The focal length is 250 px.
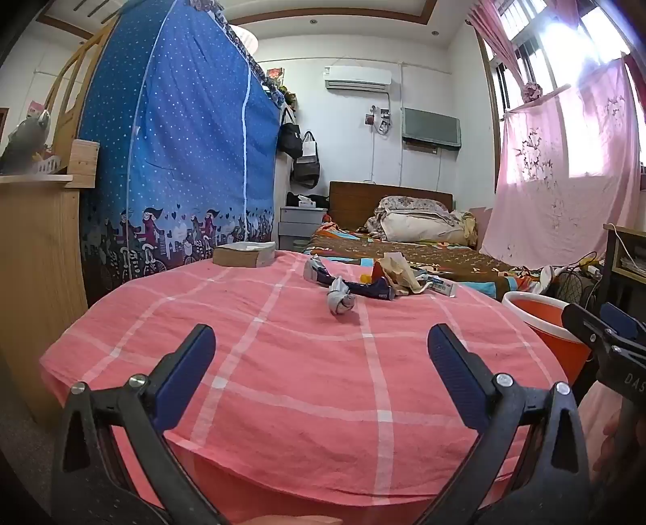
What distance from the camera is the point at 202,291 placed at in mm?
280

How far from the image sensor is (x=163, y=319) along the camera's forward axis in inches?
7.41

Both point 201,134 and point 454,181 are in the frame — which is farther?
point 454,181

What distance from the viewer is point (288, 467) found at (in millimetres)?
91

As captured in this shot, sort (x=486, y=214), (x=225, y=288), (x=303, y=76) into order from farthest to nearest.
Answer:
(x=303, y=76) → (x=486, y=214) → (x=225, y=288)

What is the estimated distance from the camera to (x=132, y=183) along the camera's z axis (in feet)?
1.87

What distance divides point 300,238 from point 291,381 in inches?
86.44

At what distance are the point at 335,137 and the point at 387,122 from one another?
64.4 centimetres

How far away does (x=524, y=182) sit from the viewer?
1.24 meters

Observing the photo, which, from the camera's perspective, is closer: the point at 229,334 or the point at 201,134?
the point at 229,334

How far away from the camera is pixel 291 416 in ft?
0.40

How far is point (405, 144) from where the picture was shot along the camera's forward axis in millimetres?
2504

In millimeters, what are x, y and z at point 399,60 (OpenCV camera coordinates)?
(1019, -2490, 2285)

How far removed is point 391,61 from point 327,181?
1.85m

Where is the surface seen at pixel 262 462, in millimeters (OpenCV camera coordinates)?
(-28, 103, 91)

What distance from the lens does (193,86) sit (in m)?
0.71

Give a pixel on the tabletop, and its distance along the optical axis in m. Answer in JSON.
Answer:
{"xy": [282, 363], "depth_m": 0.169}

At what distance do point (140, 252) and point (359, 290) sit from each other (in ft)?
2.28
